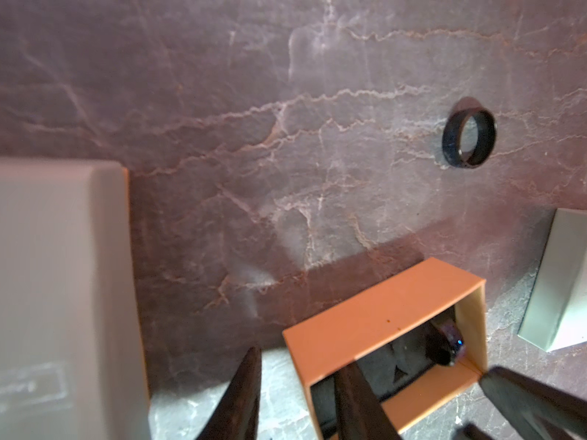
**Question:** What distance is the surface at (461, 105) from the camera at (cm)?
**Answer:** approximately 10.4 cm

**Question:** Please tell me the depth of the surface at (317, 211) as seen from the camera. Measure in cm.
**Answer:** approximately 9.2 cm

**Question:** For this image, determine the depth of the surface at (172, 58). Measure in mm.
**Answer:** approximately 68 mm

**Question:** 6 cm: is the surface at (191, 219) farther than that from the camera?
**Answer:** yes

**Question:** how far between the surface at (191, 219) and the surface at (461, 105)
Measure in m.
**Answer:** approximately 0.116 m

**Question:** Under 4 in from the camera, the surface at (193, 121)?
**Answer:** yes

